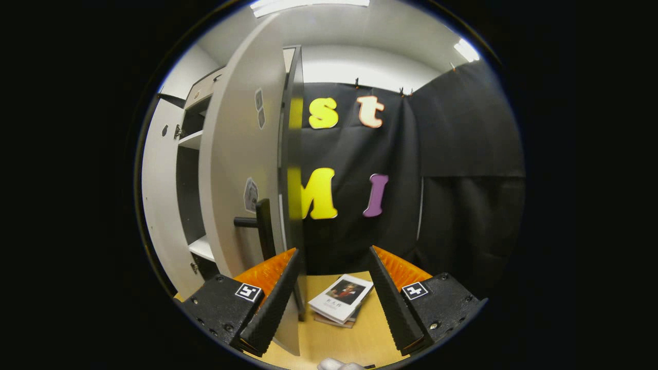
Prompt: depth of the booth wall at x=437, y=169
Use inches. Answer in JSON.
Response: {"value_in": 28.9}

Prompt: the depth at the point at x=352, y=164, in inches? Answer in JSON.
Response: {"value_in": 32.5}

Prompt: The point at x=357, y=204 — depth, in inches? Answer in JSON.
Response: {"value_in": 34.2}

